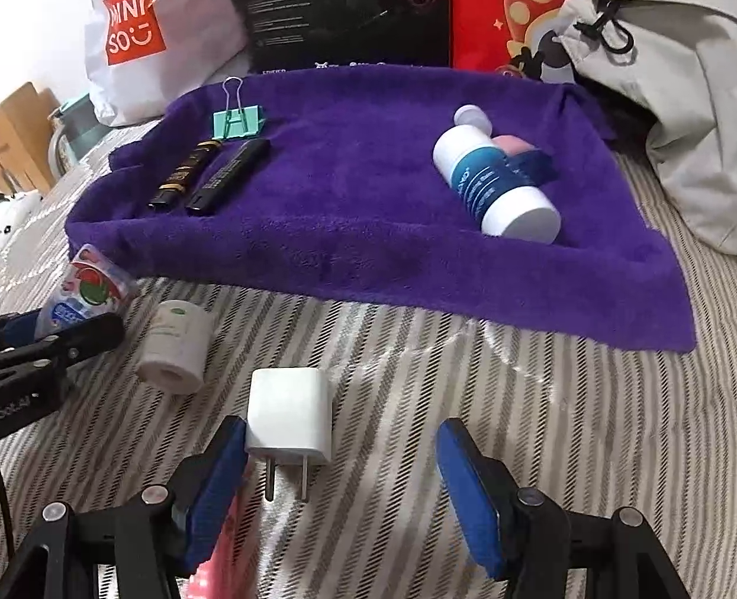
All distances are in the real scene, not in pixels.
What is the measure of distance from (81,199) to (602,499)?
330 millimetres

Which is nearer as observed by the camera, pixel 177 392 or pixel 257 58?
pixel 177 392

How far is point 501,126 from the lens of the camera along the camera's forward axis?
24.1cm

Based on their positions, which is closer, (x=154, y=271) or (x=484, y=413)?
(x=484, y=413)

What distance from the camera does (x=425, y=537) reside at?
0.101 metres

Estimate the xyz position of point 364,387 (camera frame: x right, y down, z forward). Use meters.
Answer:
(-0.001, 0.034, 0.137)

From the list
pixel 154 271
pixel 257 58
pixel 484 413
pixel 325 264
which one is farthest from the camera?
pixel 257 58

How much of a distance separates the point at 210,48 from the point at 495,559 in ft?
1.450

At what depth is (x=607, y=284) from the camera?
12.2cm

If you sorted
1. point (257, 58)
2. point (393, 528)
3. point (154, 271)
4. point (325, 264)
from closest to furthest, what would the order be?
point (393, 528) < point (325, 264) < point (154, 271) < point (257, 58)

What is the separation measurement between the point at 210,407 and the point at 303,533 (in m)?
0.064

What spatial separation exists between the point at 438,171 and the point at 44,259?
32.1 centimetres

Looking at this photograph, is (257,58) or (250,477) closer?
(250,477)

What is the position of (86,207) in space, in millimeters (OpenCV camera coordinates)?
(-186, -67, 184)

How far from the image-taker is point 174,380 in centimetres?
13.1

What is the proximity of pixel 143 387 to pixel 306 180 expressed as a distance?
14.9cm

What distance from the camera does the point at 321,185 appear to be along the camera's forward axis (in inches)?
8.18

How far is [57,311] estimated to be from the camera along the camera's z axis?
13.1 centimetres

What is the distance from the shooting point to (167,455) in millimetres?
122

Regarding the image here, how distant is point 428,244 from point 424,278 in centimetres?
1.6

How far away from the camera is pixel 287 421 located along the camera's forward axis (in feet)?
0.353

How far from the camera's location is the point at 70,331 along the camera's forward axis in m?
0.123

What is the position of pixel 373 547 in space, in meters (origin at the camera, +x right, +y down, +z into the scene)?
(0.003, 0.082, 0.100)
